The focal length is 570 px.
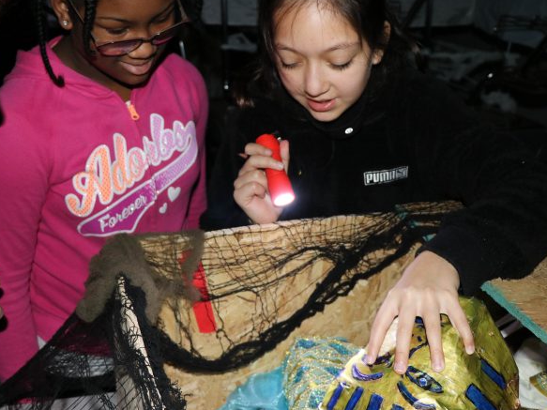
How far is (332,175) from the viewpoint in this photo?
1.24 meters

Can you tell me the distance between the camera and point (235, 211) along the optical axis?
1.26 metres

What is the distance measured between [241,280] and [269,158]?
0.79ft

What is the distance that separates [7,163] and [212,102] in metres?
2.34

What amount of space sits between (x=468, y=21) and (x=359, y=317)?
343 cm

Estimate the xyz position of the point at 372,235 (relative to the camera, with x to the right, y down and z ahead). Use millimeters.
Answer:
(191, 58, 1095)

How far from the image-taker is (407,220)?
106 centimetres

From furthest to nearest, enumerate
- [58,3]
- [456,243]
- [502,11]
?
[502,11] > [58,3] > [456,243]

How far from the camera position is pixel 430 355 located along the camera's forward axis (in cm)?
76

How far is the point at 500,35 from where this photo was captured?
3.72 metres

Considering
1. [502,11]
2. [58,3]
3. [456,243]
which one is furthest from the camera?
[502,11]

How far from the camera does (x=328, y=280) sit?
1135mm

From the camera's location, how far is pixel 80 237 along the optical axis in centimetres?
116

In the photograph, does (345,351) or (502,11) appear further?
(502,11)

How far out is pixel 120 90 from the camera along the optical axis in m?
1.16

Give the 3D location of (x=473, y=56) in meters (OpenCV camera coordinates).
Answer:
(1.23, -0.92, 3.53)

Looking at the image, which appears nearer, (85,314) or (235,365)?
(85,314)

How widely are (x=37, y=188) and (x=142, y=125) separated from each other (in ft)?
0.85

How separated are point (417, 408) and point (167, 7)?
79cm

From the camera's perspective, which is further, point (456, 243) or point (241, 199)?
point (241, 199)

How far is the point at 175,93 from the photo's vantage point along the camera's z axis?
50.8 inches

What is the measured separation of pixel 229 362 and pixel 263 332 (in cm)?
9

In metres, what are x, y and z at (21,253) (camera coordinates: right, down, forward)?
(-0.49, 0.09, 1.08)
